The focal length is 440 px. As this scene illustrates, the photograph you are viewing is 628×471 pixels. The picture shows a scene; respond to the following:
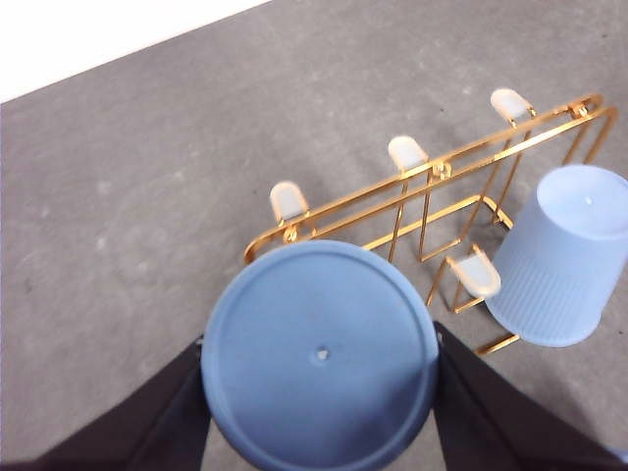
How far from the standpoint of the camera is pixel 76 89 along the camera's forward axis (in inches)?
22.22

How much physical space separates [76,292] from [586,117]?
0.433 m

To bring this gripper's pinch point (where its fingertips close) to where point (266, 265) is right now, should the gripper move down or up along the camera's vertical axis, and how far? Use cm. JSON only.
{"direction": "up", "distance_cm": 2.2}

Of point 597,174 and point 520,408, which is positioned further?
point 597,174

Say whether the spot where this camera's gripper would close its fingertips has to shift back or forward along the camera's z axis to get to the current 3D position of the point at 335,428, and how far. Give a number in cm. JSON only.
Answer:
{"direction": "back", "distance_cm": 2.2}

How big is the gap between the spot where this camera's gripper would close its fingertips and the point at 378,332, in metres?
0.022

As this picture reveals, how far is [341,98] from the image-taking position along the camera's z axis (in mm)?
516

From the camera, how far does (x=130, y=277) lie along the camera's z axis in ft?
1.393

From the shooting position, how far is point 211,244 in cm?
43.4

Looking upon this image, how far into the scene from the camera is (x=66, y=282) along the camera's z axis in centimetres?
42.8

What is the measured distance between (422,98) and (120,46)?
1.296 feet

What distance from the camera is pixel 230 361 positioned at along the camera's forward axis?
10.3cm

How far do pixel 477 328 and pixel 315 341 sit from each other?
30.3 centimetres

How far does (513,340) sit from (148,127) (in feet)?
1.458

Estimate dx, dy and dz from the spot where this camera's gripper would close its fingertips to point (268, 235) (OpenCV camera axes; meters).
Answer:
(-0.028, -0.030, 0.107)

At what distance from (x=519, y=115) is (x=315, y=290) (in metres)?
0.245

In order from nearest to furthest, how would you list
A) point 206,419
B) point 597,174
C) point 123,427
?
point 123,427, point 206,419, point 597,174

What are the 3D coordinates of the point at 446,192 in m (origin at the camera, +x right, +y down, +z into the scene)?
(0.124, -0.043, 0.440)

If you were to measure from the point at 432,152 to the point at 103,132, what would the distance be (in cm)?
37.5

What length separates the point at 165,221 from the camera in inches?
17.82

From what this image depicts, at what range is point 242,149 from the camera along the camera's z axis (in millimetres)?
491

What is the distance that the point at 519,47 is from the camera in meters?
0.531

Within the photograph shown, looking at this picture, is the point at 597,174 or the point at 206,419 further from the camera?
the point at 597,174

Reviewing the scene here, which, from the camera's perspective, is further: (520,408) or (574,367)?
(574,367)

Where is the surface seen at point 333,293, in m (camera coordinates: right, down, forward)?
(0.003, 0.014, 0.108)

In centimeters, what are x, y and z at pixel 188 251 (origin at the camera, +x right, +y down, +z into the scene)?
(-12.9, 1.5, 43.3)

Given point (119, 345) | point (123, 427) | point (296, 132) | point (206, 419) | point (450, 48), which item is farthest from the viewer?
point (450, 48)
